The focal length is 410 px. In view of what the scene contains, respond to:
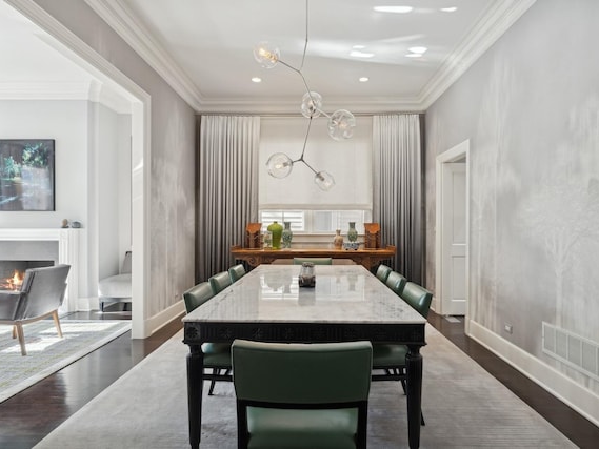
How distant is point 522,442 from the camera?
2.07 meters

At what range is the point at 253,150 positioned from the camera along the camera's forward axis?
586 centimetres

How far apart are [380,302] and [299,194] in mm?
4004

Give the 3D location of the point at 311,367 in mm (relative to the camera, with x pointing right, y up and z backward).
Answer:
(37, -452, -1293)

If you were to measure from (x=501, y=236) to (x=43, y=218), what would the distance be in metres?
5.39

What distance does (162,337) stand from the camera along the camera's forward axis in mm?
4111

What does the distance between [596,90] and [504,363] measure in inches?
84.3

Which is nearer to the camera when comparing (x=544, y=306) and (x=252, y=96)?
(x=544, y=306)

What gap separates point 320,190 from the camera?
5.98 m

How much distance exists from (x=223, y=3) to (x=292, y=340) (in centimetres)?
285

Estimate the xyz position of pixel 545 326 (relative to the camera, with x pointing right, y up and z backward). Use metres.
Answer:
(1.68, -0.70, -2.78)

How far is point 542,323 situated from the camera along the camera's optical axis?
2.83 m

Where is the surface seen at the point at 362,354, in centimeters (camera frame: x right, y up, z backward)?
(20, -41, -130)

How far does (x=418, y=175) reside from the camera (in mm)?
5739

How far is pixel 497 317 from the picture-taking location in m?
3.58

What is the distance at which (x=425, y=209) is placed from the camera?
19.0ft

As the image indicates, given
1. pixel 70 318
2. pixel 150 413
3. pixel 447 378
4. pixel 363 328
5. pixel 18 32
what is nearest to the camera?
pixel 363 328

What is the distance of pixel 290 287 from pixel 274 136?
3849 millimetres

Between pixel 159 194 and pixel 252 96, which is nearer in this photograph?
pixel 159 194

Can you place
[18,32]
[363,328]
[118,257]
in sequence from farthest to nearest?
[118,257] → [18,32] → [363,328]

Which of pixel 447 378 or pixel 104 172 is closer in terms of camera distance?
pixel 447 378

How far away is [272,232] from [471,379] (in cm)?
322

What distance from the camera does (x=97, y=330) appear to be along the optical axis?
439cm
